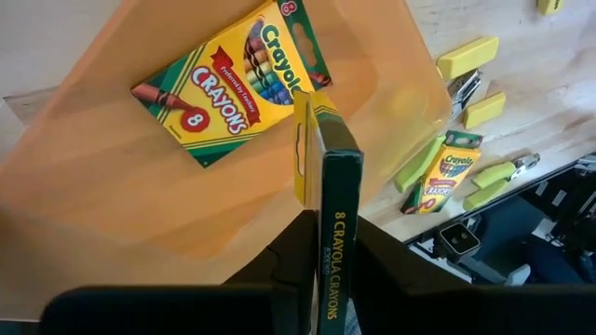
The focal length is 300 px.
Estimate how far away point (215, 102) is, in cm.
18.9
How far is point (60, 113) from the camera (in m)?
0.168
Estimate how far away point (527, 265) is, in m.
1.364
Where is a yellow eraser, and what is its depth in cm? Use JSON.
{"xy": [458, 61], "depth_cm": 26.0}
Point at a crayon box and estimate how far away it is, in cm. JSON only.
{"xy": [220, 96], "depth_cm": 18.7}
